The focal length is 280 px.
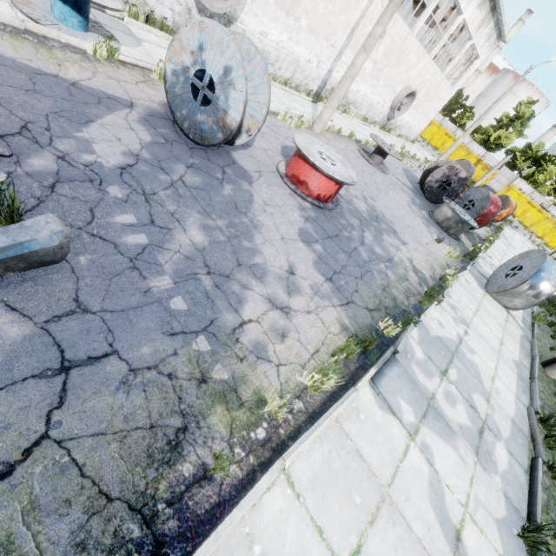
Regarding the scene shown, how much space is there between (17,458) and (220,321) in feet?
6.85

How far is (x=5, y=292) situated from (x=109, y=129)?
142 inches

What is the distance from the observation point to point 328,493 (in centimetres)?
295

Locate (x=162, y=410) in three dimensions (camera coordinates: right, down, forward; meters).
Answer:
(-1.10, 1.26, 2.64)

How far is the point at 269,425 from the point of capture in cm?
308

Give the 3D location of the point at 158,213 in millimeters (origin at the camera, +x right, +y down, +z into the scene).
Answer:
(-1818, -985, 4230)

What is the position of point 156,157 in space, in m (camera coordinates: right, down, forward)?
(-2.22, -2.20, 5.09)

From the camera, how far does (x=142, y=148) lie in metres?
5.02

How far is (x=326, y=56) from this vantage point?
14844 mm

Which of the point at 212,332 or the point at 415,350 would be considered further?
the point at 415,350

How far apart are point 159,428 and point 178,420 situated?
7.0 inches

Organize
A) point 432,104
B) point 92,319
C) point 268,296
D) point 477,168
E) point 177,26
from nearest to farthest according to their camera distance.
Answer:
1. point 92,319
2. point 268,296
3. point 177,26
4. point 432,104
5. point 477,168

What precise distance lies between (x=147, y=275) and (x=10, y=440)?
1.90 meters

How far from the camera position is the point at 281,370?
360 cm

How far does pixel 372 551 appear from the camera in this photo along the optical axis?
9.23 ft

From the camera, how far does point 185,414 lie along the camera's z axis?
2.72 meters

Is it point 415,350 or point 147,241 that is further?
point 415,350

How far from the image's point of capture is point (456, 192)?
1479 centimetres

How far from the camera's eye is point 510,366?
7.29 metres

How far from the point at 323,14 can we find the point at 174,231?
587 inches

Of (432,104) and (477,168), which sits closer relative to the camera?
(432,104)

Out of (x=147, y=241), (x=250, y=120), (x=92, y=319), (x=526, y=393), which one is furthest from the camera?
(x=526, y=393)

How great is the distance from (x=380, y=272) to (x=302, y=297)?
3025 millimetres
